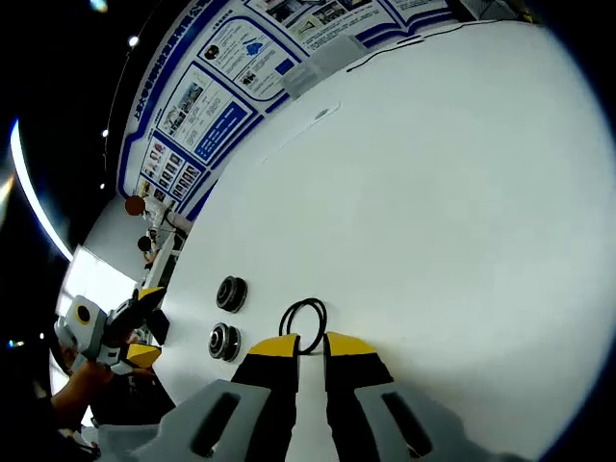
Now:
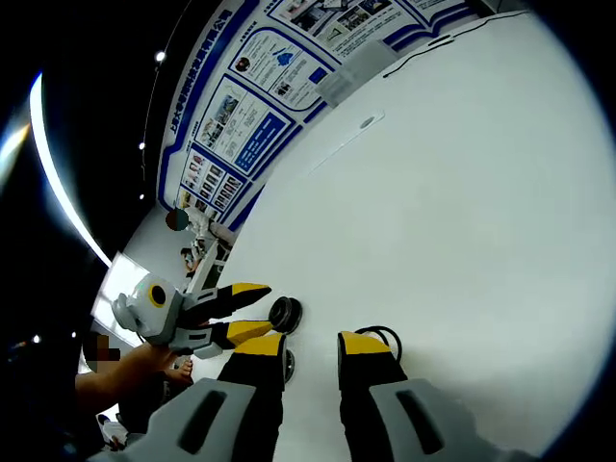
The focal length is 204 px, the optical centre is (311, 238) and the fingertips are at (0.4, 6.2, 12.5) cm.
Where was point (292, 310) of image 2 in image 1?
[237, 289]
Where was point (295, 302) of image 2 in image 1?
[241, 281]
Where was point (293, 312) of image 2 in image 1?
[238, 290]
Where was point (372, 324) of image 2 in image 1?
[307, 297]
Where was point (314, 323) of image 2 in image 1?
[260, 302]
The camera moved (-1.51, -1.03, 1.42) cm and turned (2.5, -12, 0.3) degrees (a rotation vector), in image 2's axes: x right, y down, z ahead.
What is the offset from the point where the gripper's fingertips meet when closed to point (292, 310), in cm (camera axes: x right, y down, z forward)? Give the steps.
In image 1: (237, 289)
Lens distortion: small
With the camera's turn undone = (237, 289) rotated by (-2.5, 12, -0.3) degrees = (282, 296)
Shift in y = 296 - 310 = -14 px
Pixels from centre = 296 - 238 = 58 px
Depth = (focal length × move down - pixels from centre × move ahead) / shift = (204 × (-1.03) - 58 × 1.42) / (-14) = (-210.12 - 82.36) / (-14) = -292.48 / (-14) = 20.9 cm
Right of the camera ≈ -2.1 cm
Down from the camera ≈ 7.7 cm
Offset = (right, down, depth) - fingertips = (-2.1, 7.7, 20.9) - (0.4, 6.2, 12.5) = (-2.5, 1.5, 8.4) cm
Between the fingers? no
